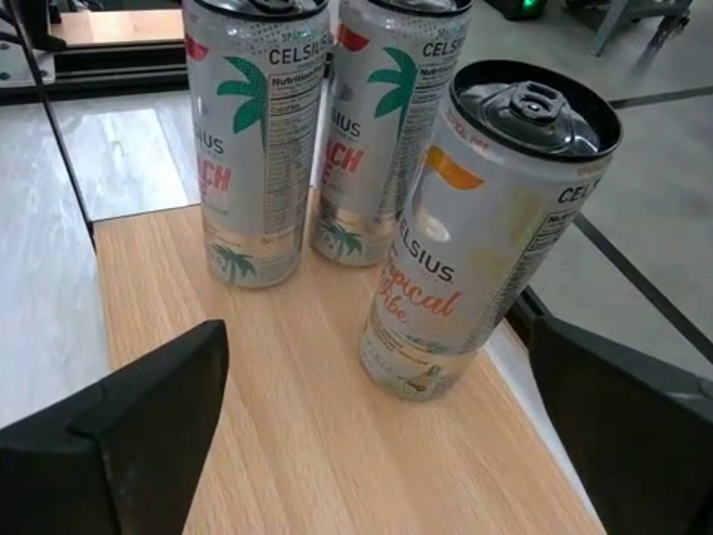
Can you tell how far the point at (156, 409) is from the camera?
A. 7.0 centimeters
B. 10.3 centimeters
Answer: A
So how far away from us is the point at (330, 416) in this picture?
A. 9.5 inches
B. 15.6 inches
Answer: A
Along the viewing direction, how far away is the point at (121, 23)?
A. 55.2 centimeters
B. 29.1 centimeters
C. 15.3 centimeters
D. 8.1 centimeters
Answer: A
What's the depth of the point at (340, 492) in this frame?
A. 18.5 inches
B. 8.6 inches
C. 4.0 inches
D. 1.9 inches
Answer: B
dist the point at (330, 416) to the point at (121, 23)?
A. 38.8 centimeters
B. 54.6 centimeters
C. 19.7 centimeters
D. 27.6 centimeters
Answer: B
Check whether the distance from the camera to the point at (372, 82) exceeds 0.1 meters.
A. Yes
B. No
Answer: A
